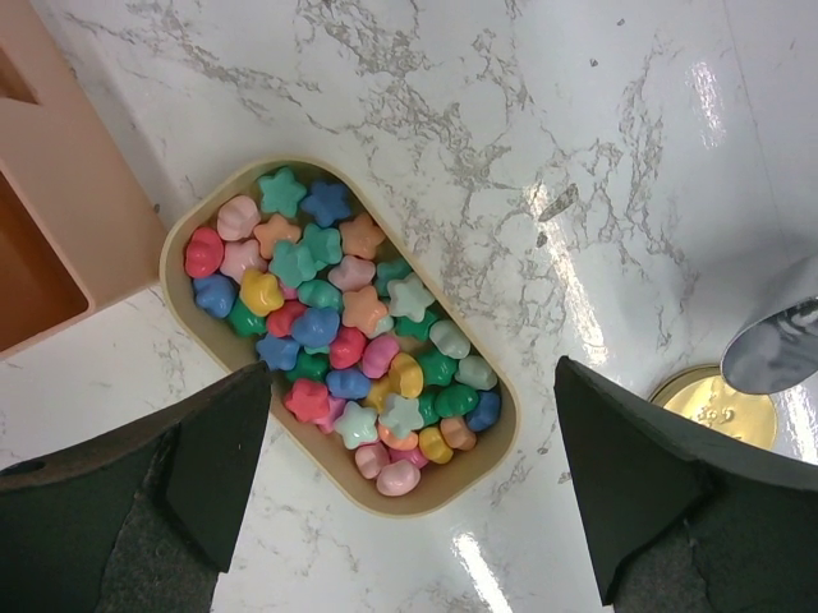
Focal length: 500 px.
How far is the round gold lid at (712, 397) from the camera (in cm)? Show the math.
Real size ≈ 7.3 cm
Edges: (671, 378), (776, 426)
Size in pixels = sqrt((776 - 671)^2 + (426 - 378)^2) = 115 px
Distance from the camera = focal length * real size / size in pixels = 500 * 7.3 / 115 = 31.7 cm
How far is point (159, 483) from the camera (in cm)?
8.5
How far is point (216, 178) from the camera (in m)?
0.253
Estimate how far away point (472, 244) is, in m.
0.271
